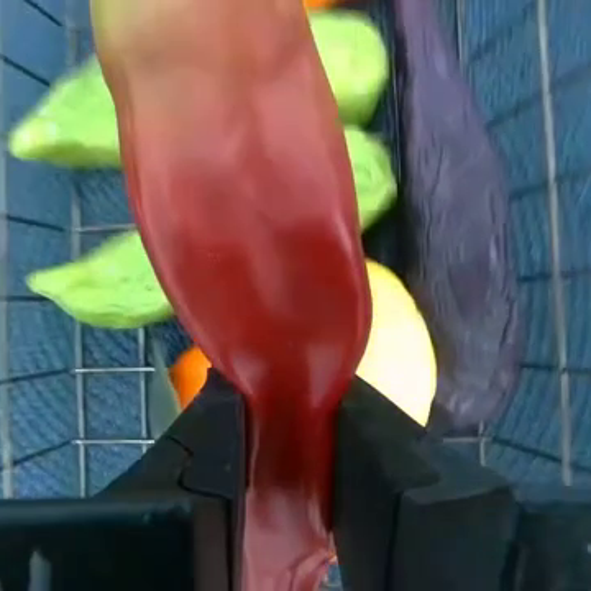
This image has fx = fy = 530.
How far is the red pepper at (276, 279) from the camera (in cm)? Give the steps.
Physical size ≈ 3.2 cm
Opposite edges: (172, 302), (361, 261)
Apparent size = √((361 − 172)² + (302 − 261)²) = 193 px
Distance = focal length × physical size ÷ apparent size = 530 × 3.2 ÷ 193 = 8.8 cm
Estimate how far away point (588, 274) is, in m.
0.191
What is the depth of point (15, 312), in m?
0.220
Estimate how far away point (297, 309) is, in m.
0.087
